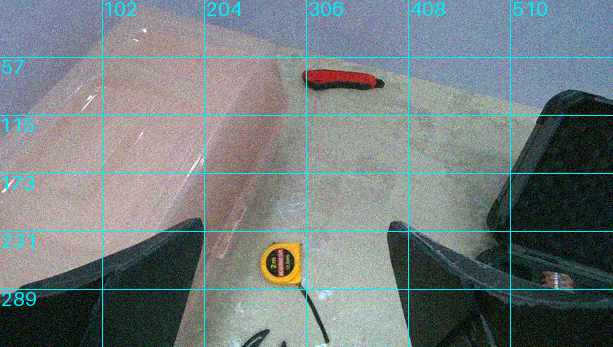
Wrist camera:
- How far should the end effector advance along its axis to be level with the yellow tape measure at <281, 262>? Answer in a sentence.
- Looking down the gripper's axis, the fingertips are behind the yellow tape measure at <281, 262> by 12 cm.
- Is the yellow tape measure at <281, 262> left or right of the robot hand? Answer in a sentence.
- The yellow tape measure at <281, 262> lies to the gripper's left.
